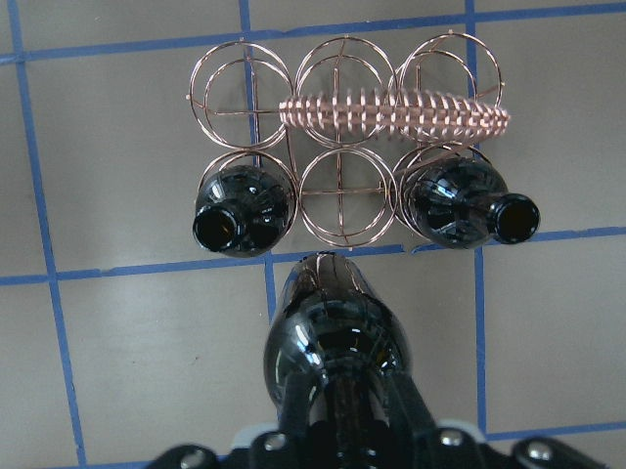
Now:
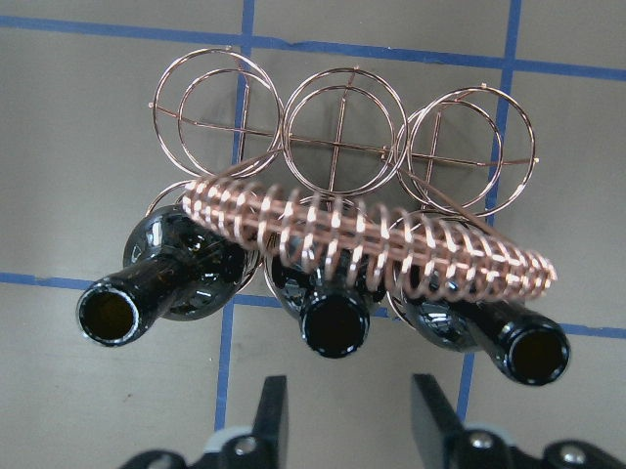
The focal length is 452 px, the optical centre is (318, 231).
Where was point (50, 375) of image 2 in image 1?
[126, 353]
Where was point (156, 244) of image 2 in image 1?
[219, 197]
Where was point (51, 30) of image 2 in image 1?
[79, 56]
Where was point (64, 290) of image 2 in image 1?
[126, 277]
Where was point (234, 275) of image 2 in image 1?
[284, 215]
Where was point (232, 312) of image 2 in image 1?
[272, 270]
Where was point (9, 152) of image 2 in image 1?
[60, 166]
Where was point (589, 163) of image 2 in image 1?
[552, 90]
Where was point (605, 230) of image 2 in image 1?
[576, 144]
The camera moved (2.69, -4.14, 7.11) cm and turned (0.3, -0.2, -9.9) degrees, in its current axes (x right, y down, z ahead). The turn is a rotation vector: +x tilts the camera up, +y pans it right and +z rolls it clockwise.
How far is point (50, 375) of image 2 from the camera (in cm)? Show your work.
Same point in image 1: (126, 353)
Lens distortion: small
With the camera's turn undone = (126, 353) rotated by (-0.3, 0.2, 9.9) degrees = (109, 321)
Shift in x = 109 - 50 = 59 px
Pixels from centre = 109 - 318 = -209 px
Depth = (focal length × move right - pixels from centre × move ahead) / shift = (452 × 2.69 - (-209) × 7.11) / 59 = (1215.88 - (-1485.99)) / 59 = 2701.87 / 59 = 45.8 cm
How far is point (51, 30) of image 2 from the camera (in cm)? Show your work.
Same point in image 1: (79, 56)
Lens distortion: small
With the camera's turn undone = (79, 56) rotated by (-0.3, 0.2, 9.9) degrees = (115, 21)
Shift in x = 115 - 51 = 64 px
Pixels from centre = 115 - 318 = -203 px
Depth = (focal length × move right - pixels from centre × move ahead) / shift = (452 × 2.69 - (-203) × 7.11) / 64 = (1215.88 - (-1443.33)) / 64 = 2659.21 / 64 = 41.6 cm
